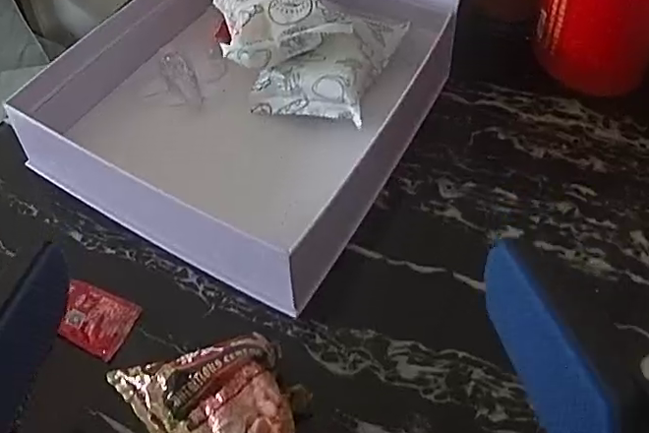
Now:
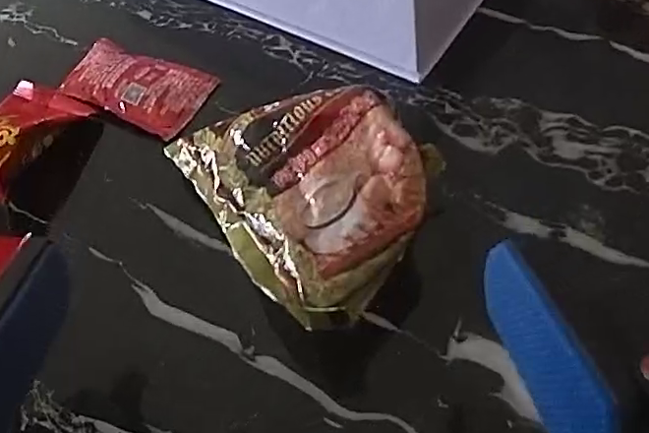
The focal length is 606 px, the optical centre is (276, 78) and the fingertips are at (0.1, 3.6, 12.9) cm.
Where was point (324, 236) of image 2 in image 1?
out of view
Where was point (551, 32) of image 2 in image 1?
[405, 266]
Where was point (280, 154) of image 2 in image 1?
[194, 399]
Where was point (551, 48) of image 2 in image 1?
[403, 280]
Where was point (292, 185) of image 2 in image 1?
[203, 422]
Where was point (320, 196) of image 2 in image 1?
[223, 431]
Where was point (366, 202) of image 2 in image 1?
out of view
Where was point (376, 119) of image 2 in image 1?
[259, 383]
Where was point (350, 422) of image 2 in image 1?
out of view
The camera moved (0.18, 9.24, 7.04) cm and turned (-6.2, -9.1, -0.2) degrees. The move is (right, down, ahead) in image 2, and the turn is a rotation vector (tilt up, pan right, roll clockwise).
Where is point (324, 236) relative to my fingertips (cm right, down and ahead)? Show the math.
In image 1: out of view, so can't triangulate
Estimated depth ≈ 16.4 cm
Right of the camera = (x − centre x) × depth ÷ focal length = (324 − 276) × 16.4 ÷ 606 = 1.3 cm
Down from the camera = (y − centre y) × depth ÷ focal length = (236 − 78) × 16.4 ÷ 606 = 4.3 cm
Offset = (right, down, depth) − fingertips = (1.3, 4.3, 16.4) − (0.1, 3.6, 12.9) = (1.2, 0.7, 3.5) cm
Would the fingertips close on that exact spot? no
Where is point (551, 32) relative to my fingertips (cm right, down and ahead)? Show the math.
In image 1: (405, 266)
Lens distortion: too large to triangulate
Estimated depth ≈ 24.9 cm
Right of the camera ≈ 12.2 cm
Down from the camera ≈ -2.0 cm
Offset = (right, down, depth) − fingertips = (12.2, -2.0, 24.9) − (0.1, 3.6, 12.9) = (12.1, -5.6, 12.0) cm
Would the fingertips close on that exact spot? no
